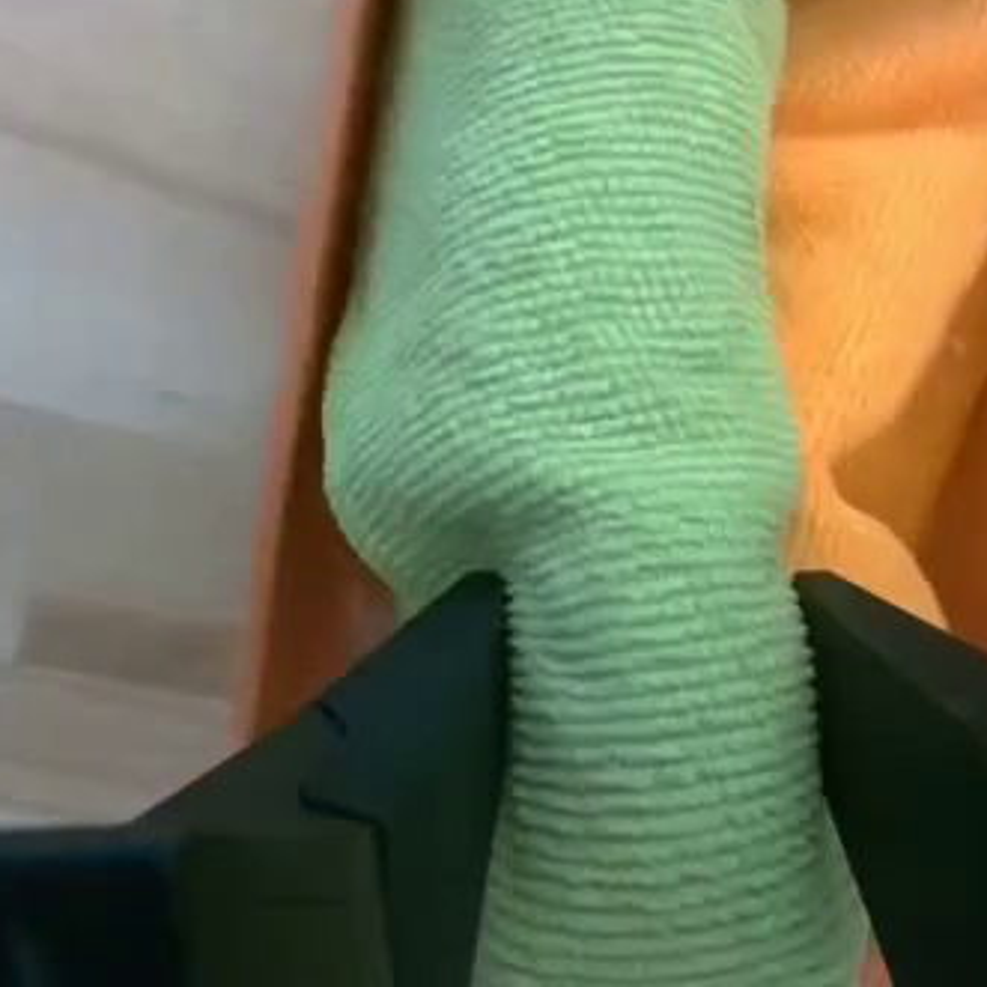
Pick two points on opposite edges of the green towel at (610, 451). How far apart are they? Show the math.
True span ≈ 5.1 cm
Edges: (329, 476), (793, 436)
Span in pixels = √((793 − 329)² + (476 − 436)²) = 466 px
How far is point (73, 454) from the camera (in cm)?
16.5
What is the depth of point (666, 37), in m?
0.107
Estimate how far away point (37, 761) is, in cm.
17.1
